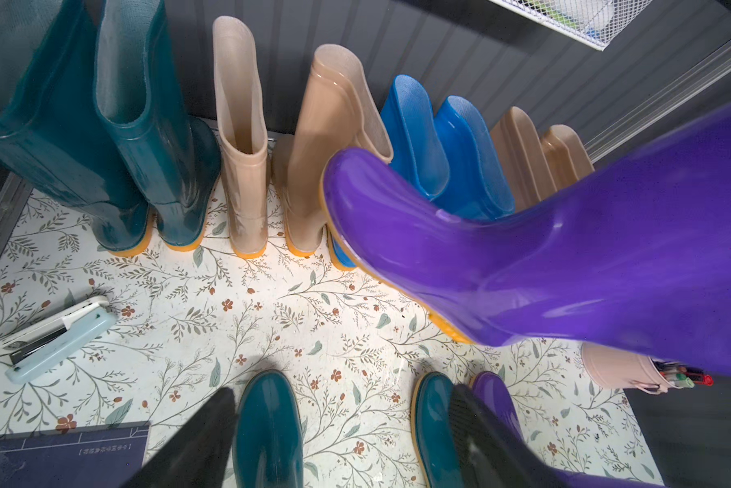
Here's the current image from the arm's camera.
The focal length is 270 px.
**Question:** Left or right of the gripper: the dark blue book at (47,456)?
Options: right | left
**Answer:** left

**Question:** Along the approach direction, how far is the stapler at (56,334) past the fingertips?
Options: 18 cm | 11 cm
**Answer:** 18 cm

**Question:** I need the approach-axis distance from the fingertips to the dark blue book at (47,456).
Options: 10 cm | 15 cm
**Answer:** 10 cm

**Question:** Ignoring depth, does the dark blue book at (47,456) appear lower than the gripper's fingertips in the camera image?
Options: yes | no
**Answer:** yes

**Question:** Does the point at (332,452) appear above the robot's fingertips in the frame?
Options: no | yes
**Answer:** no

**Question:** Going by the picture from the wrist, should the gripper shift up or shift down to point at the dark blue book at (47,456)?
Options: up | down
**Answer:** down

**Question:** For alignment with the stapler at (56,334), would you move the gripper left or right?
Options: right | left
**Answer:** left

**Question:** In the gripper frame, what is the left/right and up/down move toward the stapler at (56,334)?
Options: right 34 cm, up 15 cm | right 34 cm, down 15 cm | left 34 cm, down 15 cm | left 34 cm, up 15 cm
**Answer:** left 34 cm, down 15 cm

